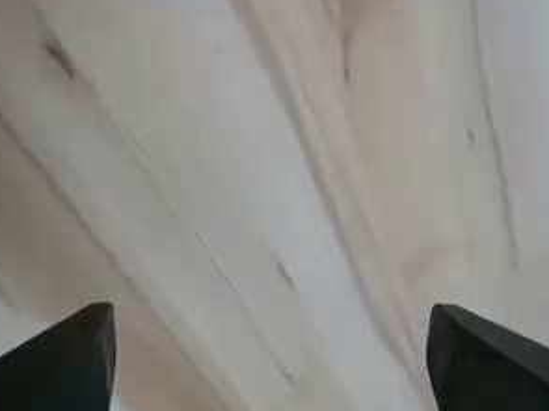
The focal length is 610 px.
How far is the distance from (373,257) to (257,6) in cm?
11.6

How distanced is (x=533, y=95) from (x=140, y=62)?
0.149 meters

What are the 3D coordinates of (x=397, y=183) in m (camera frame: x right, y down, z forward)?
(0.046, -0.008, 0.240)

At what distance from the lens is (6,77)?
0.170m

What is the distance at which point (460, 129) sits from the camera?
23.7cm

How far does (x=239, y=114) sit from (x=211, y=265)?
0.198 feet

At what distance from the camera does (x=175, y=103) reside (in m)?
0.192

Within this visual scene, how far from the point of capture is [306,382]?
0.924 ft

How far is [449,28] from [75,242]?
146 millimetres

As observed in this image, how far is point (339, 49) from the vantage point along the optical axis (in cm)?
20.3

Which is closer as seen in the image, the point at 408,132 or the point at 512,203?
the point at 408,132

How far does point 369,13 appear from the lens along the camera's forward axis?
0.656ft

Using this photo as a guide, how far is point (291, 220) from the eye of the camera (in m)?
0.231

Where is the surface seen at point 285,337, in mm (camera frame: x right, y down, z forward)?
(4, 57, 262)

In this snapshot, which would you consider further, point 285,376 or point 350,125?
point 285,376

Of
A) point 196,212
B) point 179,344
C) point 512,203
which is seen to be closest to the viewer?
point 196,212

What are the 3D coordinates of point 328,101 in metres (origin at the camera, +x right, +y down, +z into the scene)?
(0.018, -0.035, 0.211)

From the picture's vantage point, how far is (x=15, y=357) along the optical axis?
78 mm

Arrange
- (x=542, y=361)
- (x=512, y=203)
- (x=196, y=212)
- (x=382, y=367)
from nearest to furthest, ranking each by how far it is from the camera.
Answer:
(x=542, y=361) < (x=196, y=212) < (x=512, y=203) < (x=382, y=367)

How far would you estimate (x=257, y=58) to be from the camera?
19.5 cm

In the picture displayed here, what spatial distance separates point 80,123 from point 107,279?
0.061 meters
